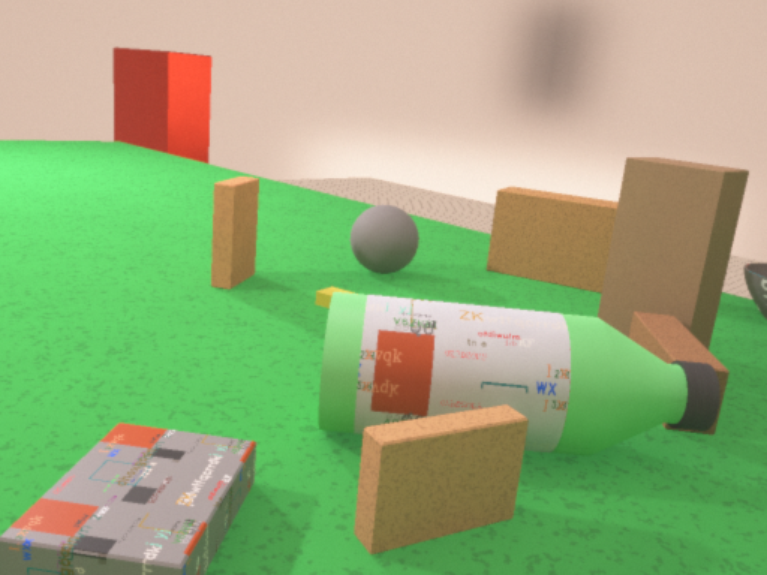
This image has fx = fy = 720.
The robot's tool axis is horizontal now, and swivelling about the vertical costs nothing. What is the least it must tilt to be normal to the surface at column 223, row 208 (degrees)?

About 0°.

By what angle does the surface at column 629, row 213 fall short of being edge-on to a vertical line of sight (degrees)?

About 0°.

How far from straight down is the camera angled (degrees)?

About 75°.

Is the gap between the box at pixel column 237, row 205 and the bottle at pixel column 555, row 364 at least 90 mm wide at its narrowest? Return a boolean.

True

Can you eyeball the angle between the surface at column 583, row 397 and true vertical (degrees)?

About 12°.

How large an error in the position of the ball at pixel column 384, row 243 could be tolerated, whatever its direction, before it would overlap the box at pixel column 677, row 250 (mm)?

About 167 mm.

